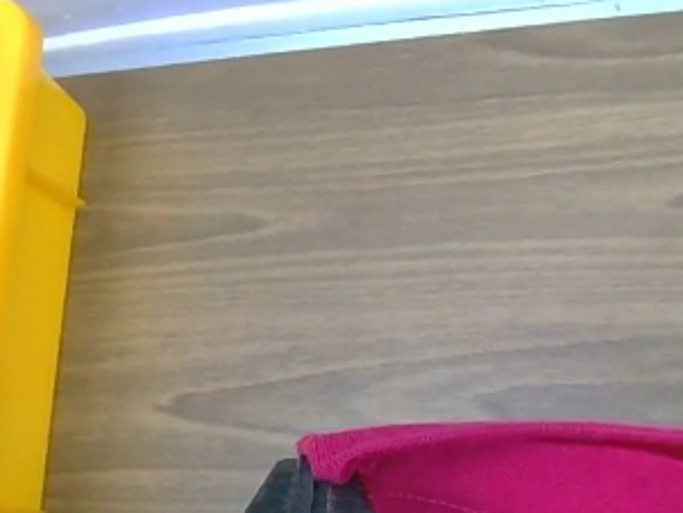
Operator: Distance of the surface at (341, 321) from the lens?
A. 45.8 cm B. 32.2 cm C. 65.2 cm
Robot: B
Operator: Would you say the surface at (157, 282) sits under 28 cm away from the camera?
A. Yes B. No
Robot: B
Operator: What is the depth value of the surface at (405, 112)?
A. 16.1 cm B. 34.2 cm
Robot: B
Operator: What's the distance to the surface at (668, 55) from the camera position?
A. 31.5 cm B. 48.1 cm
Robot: A
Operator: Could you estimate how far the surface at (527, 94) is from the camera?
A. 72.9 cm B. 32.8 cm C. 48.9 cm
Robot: B
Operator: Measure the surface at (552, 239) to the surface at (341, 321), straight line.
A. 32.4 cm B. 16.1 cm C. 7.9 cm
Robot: C
